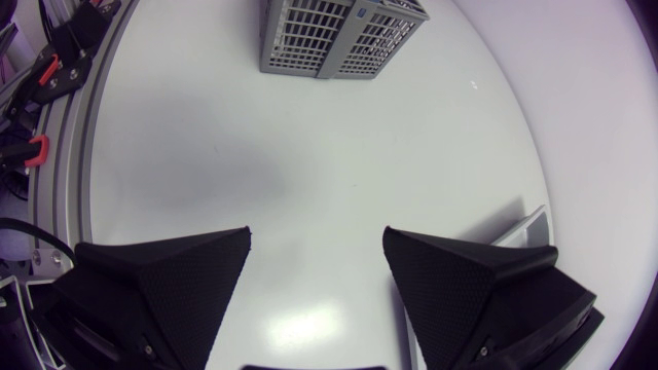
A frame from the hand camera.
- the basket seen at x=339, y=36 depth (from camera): 7.5 inches
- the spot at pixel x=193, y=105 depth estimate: 8.0 inches
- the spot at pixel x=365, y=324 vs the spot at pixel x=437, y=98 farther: the spot at pixel x=437, y=98
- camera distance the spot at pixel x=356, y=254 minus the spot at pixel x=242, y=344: 2.2 inches
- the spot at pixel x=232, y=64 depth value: 9.0 inches
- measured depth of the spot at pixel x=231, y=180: 7.7 inches
